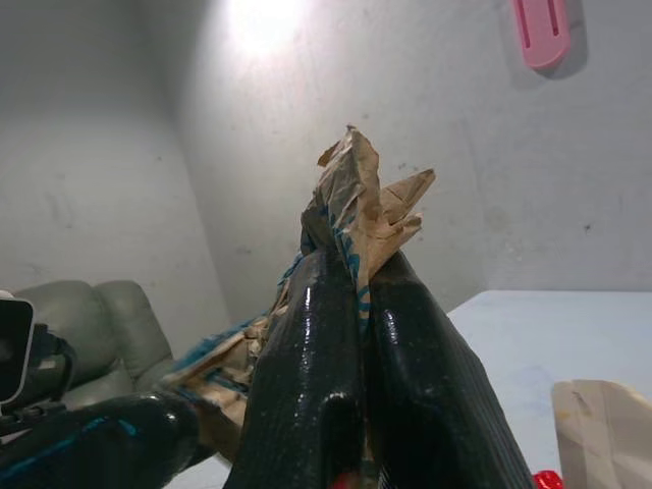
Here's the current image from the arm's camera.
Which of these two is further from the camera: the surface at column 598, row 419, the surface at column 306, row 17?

The surface at column 306, row 17.

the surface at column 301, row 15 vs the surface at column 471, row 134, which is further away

Looks like the surface at column 301, row 15.

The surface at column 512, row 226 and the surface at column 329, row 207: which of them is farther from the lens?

I think the surface at column 512, row 226.

